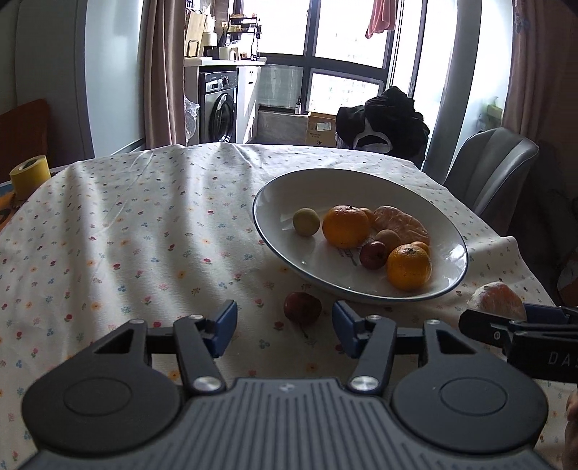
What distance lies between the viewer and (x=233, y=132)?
2041mm

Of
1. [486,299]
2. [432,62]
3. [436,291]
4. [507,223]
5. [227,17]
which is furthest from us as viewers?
[227,17]

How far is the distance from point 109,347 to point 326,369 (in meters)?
0.129

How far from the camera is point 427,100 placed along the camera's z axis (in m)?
1.401

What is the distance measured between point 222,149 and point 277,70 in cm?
258.1

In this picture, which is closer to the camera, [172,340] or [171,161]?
[172,340]

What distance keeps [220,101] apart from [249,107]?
787mm

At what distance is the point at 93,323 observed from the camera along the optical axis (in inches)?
5.74

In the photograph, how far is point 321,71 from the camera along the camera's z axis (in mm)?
2342

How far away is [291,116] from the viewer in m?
2.540

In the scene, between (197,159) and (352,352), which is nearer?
(352,352)

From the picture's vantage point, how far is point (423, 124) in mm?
1032

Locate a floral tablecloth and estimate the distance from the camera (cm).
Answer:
(119, 231), 24.3 cm

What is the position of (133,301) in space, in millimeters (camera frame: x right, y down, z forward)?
(-116, 47, 179)

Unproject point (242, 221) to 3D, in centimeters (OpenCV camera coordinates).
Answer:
(-4.4, -2.0, 27.6)

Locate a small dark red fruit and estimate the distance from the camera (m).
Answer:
(302,307), 0.173 m

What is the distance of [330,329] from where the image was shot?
0.594 feet

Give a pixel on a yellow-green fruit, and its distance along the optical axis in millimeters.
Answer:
[305, 221], 248 millimeters

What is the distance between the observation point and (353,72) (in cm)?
227.0

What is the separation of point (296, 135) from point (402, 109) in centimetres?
171.2
